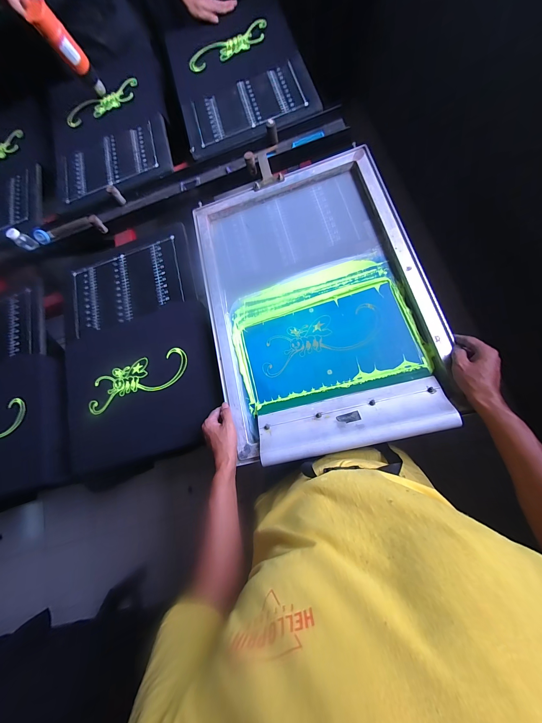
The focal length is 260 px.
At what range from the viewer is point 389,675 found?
155mm

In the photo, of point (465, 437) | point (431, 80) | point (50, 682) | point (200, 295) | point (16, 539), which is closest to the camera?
point (465, 437)

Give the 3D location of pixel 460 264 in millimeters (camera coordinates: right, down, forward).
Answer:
(913, -466, 1252)

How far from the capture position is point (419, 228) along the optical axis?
4.725 ft

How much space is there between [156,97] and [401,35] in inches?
41.47

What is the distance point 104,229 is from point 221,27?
79.6 centimetres

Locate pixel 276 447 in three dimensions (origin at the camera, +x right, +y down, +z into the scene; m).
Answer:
(0.011, 0.161, 0.489)

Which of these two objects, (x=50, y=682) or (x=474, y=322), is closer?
(x=50, y=682)

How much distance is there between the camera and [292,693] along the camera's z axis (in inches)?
6.28

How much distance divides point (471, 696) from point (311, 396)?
1.360 ft

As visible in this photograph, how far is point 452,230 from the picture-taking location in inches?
49.80

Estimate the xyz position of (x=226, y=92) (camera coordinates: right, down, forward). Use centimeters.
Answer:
(-13.4, -81.6, 79.1)

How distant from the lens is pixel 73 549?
148.0 cm

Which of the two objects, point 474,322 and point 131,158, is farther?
point 474,322

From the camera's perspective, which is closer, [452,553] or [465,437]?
[452,553]

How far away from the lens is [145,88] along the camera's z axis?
89.0 centimetres

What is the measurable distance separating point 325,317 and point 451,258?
1.166 m

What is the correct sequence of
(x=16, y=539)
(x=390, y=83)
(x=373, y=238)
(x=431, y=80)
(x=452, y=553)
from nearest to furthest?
(x=452, y=553)
(x=373, y=238)
(x=431, y=80)
(x=390, y=83)
(x=16, y=539)

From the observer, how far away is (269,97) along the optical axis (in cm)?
76.4

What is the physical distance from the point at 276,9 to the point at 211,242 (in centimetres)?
82.6

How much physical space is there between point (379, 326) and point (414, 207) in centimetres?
127.3

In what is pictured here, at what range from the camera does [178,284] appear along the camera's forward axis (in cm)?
69.5

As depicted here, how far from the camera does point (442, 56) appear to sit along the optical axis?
3.291 feet
